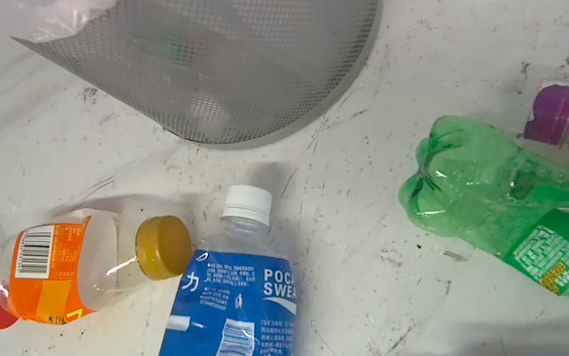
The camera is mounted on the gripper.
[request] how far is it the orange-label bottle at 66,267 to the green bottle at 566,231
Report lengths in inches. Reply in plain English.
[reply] About 12.2 in apart.
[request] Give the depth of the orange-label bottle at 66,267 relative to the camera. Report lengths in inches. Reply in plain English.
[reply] Estimated at 13.1 in.
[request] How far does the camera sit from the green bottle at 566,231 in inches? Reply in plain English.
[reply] 10.1 in or so.
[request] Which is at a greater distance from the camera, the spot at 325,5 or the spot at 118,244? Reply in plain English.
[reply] The spot at 118,244 is further.
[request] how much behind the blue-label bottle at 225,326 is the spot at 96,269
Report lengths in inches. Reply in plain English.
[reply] Just about 2.4 in.
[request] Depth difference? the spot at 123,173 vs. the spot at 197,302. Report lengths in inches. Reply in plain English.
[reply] Looks like 3.9 in.
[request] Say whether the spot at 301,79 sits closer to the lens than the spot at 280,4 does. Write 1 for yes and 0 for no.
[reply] 0
